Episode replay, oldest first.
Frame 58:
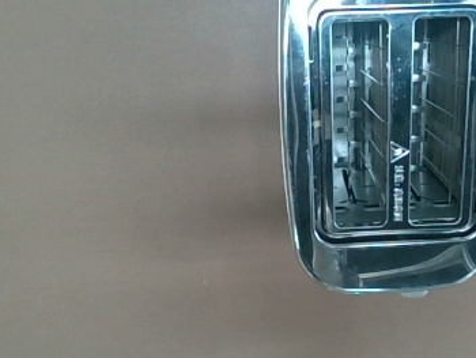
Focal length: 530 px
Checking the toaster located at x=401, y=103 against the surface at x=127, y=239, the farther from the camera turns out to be the surface at x=127, y=239.
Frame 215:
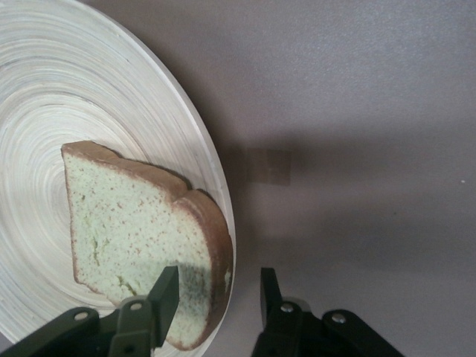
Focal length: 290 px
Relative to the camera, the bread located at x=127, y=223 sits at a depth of 18cm.
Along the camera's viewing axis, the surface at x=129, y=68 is 17cm out.
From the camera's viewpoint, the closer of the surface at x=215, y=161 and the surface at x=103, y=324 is the surface at x=103, y=324.
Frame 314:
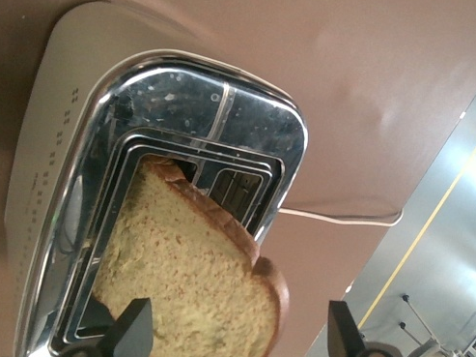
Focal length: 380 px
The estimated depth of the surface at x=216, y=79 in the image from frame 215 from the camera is 19cm.
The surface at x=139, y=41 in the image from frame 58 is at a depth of 52cm.
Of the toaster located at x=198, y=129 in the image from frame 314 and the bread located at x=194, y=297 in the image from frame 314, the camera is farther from the toaster.
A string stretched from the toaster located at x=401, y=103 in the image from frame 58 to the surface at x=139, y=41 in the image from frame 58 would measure 28cm.
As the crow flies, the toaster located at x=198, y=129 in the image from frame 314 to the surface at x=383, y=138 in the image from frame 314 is 48cm.
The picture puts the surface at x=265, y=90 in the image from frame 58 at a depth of 52cm.
